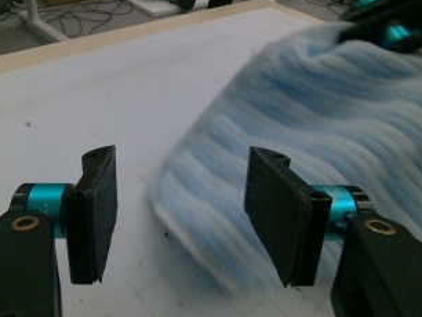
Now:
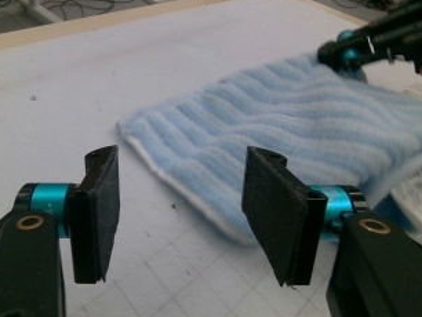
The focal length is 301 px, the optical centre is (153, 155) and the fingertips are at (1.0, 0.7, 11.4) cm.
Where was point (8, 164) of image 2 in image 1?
[2, 194]
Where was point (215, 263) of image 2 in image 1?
[208, 294]
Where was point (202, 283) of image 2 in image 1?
[194, 315]
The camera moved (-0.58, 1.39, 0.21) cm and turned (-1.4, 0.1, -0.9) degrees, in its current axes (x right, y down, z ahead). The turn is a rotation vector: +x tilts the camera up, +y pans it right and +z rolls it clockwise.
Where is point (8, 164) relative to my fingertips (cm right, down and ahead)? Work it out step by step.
In image 1: (2, 194)
Lens distortion: small
Corrected for the turn = (2, 194) rotated by (1.4, -0.1, 0.9) degrees = (1, 184)
Shift in y = 184 - 164 = 20 px
Pixels from centre = 184 - 155 = 29 px
Depth = (focal length * move down - pixels from centre * move ahead) / shift = (301 * 1.39 - 29 * 0.21) / 20 = (418.39 - 6.09) / 20 = 412.3 / 20 = 20.6 cm
Right of the camera = (x - centre x) * depth / focal length = (8 - 153) * 20.6 / 301 = -9.9 cm
Down from the camera = (y - centre y) * depth / focal length = (164 - 155) * 20.6 / 301 = 0.6 cm
From the fingertips = (right, down, depth) - fingertips = (-9.9, 0.6, 20.6) - (1.0, 0.7, 11.4) = (-10.9, -0.1, 9.2) cm
If I closed now, would that point be between the fingertips? no
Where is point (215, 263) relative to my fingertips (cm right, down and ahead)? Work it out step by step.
In image 1: (208, 294)
Lens distortion: small
Corrected for the turn = (208, 294) rotated by (1.4, -0.1, 0.9) degrees = (205, 286)
Shift in y = 286 - 263 = 23 px
Pixels from centre = 286 - 155 = 131 px
Depth = (focal length * move down - pixels from centre * move ahead) / shift = (301 * 1.39 - 131 * 0.21) / 23 = (418.39 - 27.51) / 23 = 390.88 / 23 = 17.0 cm
Right of the camera = (x - centre x) * depth / focal length = (215 - 153) * 17.0 / 301 = 3.5 cm
Down from the camera = (y - centre y) * depth / focal length = (263 - 155) * 17.0 / 301 = 6.1 cm
From the fingertips = (right, down, depth) - fingertips = (3.5, 6.1, 17.0) - (1.0, 0.7, 11.4) = (2.5, 5.4, 5.6) cm
If I closed now, would that point be between the fingertips? no
